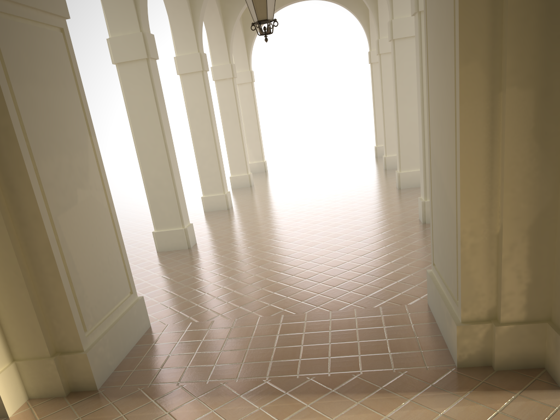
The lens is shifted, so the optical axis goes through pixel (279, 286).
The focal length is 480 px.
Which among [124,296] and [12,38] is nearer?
[12,38]

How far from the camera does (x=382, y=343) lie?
4.95m

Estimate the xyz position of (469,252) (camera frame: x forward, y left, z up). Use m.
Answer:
(3.99, -1.58, 0.28)

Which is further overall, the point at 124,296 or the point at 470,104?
the point at 124,296

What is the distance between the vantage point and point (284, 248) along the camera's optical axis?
28.9 ft

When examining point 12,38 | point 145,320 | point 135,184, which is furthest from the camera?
point 135,184

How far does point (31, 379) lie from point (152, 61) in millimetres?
6442

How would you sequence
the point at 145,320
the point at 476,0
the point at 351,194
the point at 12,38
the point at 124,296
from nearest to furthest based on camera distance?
the point at 476,0 < the point at 12,38 < the point at 124,296 < the point at 145,320 < the point at 351,194

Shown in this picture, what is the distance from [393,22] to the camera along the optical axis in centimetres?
1128

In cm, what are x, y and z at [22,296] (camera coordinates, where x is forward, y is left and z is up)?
(450, 242, -10)

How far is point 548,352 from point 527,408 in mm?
641

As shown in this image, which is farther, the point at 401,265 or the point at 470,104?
the point at 401,265

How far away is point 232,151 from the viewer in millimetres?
16542

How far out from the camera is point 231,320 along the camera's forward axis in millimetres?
6052

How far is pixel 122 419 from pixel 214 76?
1401 centimetres

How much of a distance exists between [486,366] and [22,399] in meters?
4.47

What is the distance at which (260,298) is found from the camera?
6605mm

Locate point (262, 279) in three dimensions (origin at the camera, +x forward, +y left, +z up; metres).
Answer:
(7.35, 0.27, 0.10)

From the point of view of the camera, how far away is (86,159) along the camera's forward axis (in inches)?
202

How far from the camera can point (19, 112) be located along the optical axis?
4.13 metres

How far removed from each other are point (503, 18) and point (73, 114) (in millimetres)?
4041

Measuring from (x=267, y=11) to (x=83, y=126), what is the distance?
3.09 metres

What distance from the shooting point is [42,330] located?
4.62 metres
